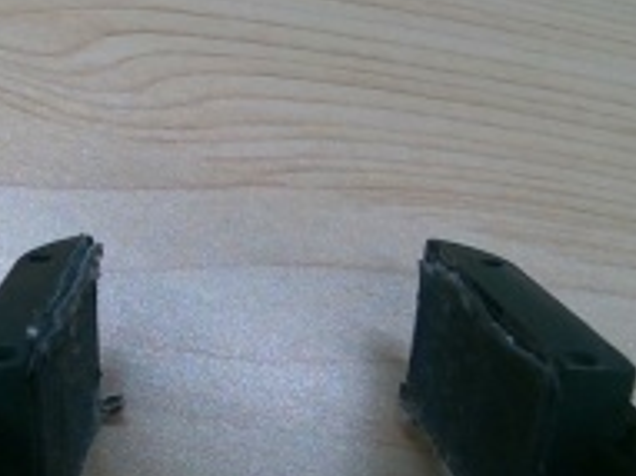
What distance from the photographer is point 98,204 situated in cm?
12.1

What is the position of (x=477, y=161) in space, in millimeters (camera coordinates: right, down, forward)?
(28, -14, 138)

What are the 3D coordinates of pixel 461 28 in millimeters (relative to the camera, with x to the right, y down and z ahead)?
(28, -43, 157)

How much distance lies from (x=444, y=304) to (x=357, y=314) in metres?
0.03

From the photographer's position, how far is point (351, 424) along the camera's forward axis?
108 millimetres

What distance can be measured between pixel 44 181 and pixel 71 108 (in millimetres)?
17

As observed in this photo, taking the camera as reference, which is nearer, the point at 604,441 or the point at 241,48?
the point at 604,441

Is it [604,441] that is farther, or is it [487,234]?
[487,234]

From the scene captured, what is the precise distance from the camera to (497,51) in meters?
0.15

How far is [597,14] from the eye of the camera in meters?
0.16

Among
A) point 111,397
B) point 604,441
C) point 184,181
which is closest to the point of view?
point 604,441

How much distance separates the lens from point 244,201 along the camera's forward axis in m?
0.13

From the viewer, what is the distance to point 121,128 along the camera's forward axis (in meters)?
0.13

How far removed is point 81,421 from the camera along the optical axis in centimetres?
7.8

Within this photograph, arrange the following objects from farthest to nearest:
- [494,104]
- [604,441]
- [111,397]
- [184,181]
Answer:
[494,104] → [184,181] → [111,397] → [604,441]

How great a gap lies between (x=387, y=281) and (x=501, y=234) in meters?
0.02

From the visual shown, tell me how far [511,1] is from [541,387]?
0.11 m

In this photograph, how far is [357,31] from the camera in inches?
5.99

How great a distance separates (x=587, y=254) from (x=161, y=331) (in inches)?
2.87

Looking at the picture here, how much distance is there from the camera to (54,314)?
7.2 cm

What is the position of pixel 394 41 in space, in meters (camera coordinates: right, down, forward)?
(0.015, -0.039, 0.152)

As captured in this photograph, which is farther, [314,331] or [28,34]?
[28,34]

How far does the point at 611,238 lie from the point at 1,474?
10.7cm
